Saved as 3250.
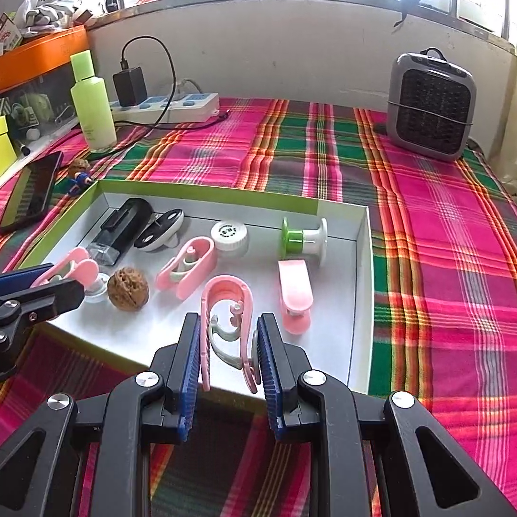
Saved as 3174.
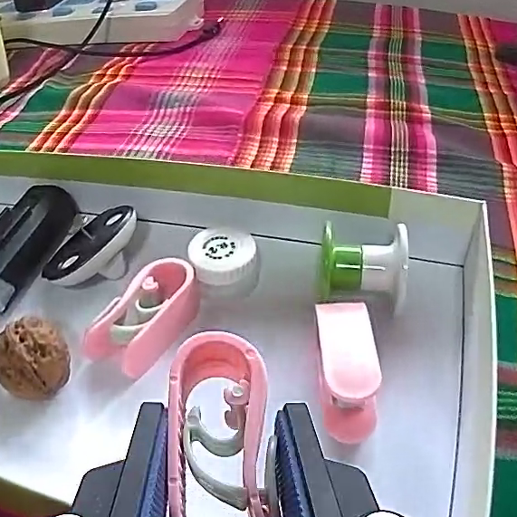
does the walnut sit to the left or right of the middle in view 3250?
Left
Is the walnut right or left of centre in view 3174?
Left
